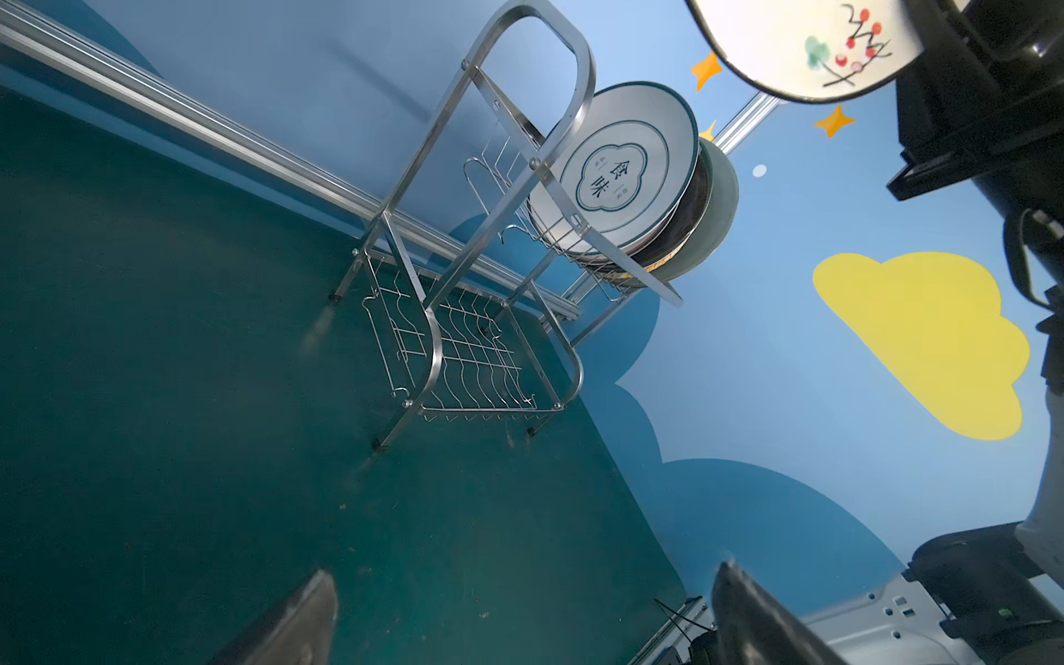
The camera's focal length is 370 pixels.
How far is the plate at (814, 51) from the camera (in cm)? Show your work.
Real span ≈ 10.2 cm
Opposite edges: (714, 51), (921, 51)
Span in the image = 921 - 714 = 207 px
Depth = focal length * real span / span in the image = 370 * 10.2 / 207 = 18.2 cm
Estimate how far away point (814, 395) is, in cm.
68.6
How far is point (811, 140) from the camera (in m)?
0.734
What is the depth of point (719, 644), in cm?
8.9
